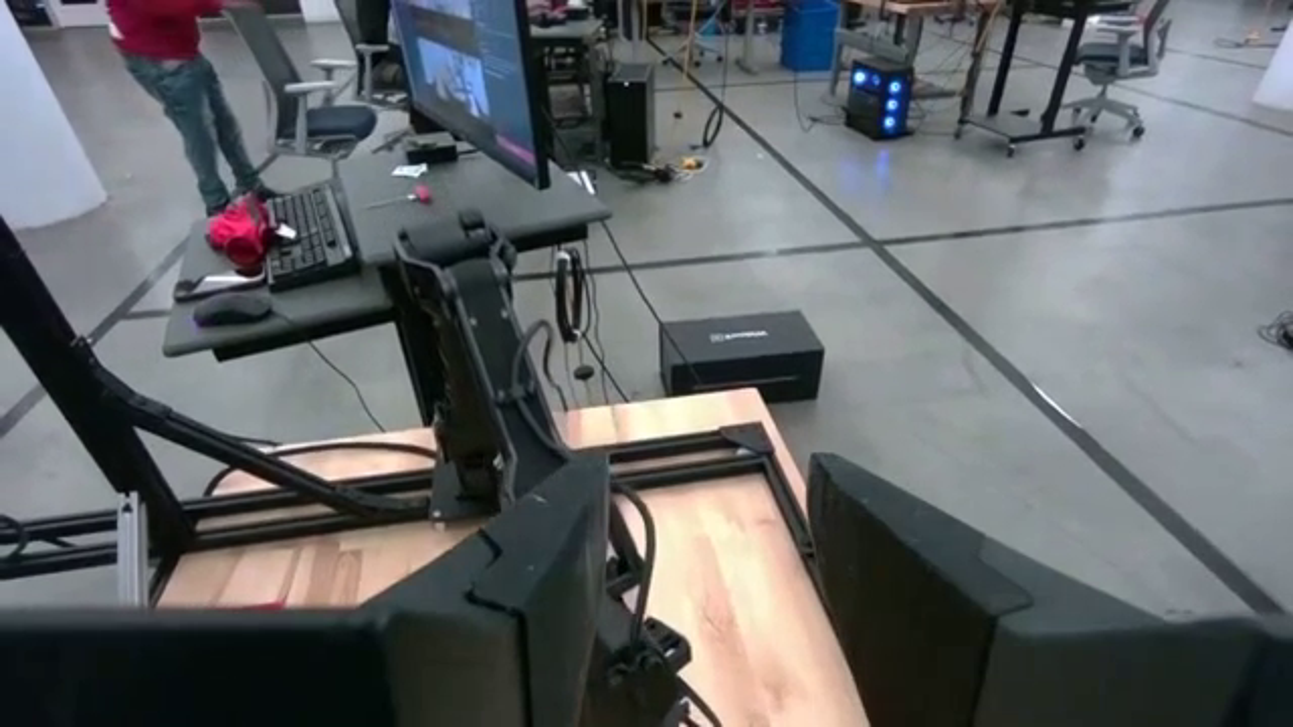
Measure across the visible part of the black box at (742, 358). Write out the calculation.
Physical span ≈ 54.0 cm
Endpoints: (662, 364), (823, 354)
Span in the image = √((823 − 662)² + (364 − 354)²) = 161 px
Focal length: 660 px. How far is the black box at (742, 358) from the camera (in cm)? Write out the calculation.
Depth = focal length × physical span ÷ span in the image = 660 × 54.0 ÷ 161 = 221.4 cm
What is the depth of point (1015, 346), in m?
2.576
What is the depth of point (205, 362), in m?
2.464
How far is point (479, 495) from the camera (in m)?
0.817
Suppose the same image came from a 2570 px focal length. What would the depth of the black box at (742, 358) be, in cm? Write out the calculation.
Depth = focal length × physical span ÷ span in the image = 2570 × 54.0 ÷ 161 = 862.0 cm
